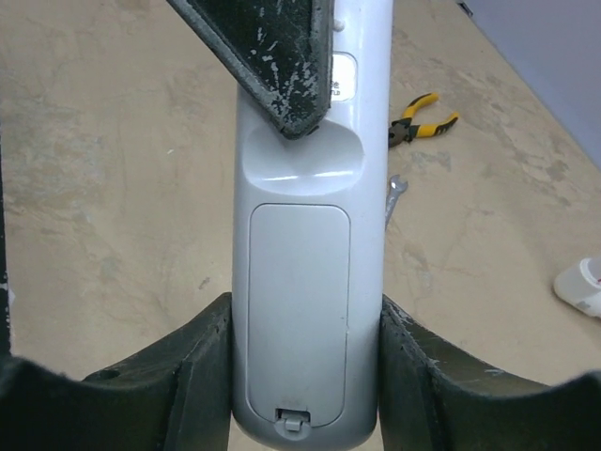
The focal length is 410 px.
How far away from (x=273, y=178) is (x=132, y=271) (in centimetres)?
26.7

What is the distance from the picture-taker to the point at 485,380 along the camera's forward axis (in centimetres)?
6.8

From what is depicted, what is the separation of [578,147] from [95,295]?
64.5 cm

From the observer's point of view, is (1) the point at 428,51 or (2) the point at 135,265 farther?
(1) the point at 428,51

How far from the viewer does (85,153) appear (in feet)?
1.277

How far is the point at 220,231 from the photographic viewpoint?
0.376m

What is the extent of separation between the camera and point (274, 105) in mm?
101

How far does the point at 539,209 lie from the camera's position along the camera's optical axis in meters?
0.490

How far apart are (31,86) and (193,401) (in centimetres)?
45.5

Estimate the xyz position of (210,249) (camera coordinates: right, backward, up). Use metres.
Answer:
(-0.079, -0.364, -0.021)

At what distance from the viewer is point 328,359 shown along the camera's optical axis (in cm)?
11.0

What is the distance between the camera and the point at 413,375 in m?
0.081

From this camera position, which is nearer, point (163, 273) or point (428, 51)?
point (163, 273)

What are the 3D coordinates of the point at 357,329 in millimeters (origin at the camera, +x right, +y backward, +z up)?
(16, -111, -28)

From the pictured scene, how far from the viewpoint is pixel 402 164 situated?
47.6cm

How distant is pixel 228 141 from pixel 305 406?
1.188 feet

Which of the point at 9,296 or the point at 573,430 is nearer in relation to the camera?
the point at 573,430
